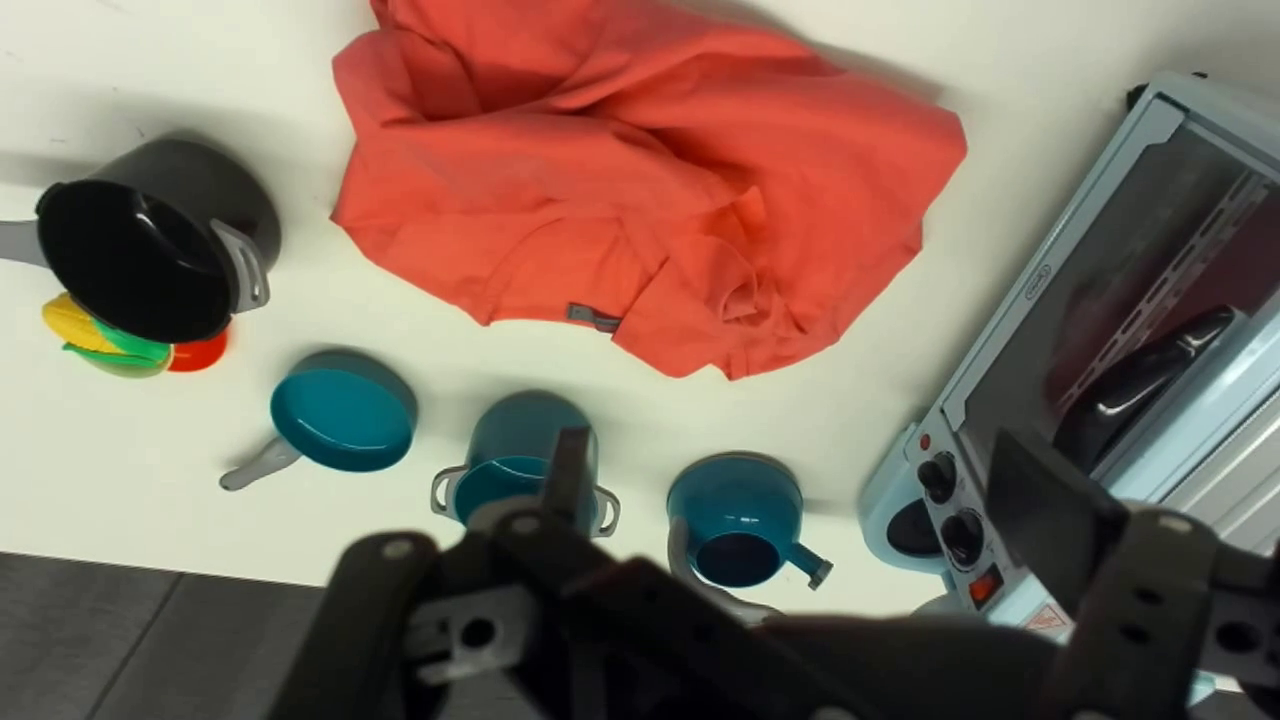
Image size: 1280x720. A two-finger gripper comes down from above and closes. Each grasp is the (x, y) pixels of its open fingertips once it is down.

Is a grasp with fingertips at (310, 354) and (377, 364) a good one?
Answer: No

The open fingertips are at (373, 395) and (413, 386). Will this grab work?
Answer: Yes

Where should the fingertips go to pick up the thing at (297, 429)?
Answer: [[265, 409], [322, 404]]

